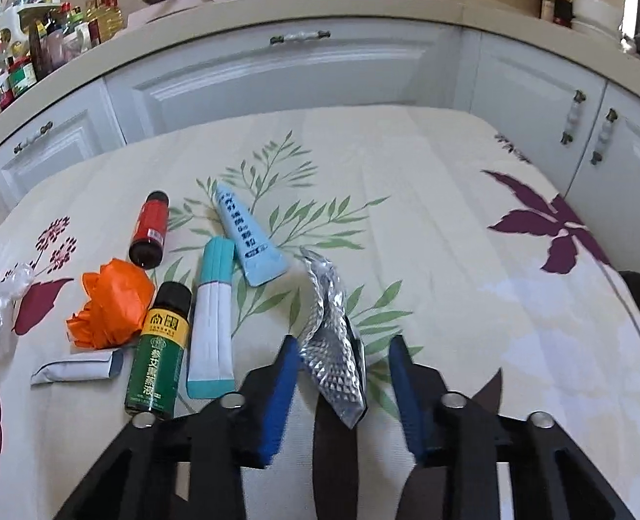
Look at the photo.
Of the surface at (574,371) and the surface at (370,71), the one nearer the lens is the surface at (574,371).
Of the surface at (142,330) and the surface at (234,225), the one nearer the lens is the surface at (142,330).
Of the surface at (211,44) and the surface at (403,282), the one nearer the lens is the surface at (403,282).
